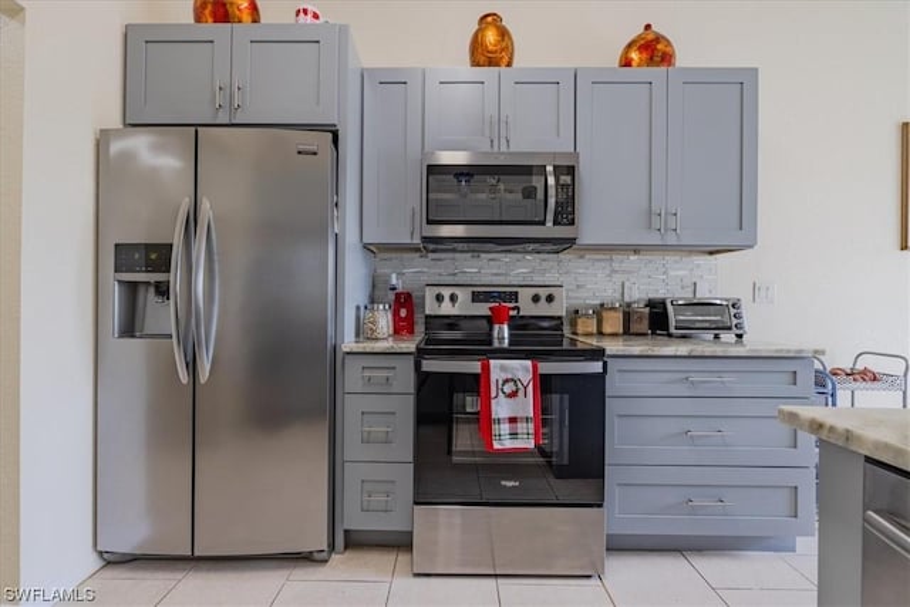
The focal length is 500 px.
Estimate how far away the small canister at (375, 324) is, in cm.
237.3
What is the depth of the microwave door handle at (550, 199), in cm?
225.2
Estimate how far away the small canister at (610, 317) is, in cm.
261.7
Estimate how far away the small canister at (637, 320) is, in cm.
260.0
